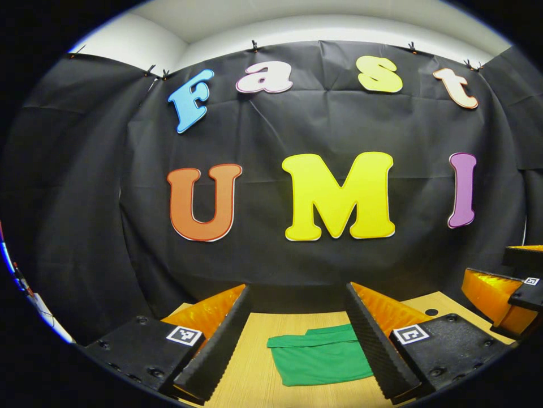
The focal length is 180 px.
- measured depth of the point at (216,290) (millimeters): 473
- the point at (207,294) z distance from camera (millimeters): 481
- sensor-to-point at (428,294) distance (millimeters): 404
- the point at (200,298) range from camera (millimeters): 490
- the point at (432,275) depth (from camera) (millimeters): 394
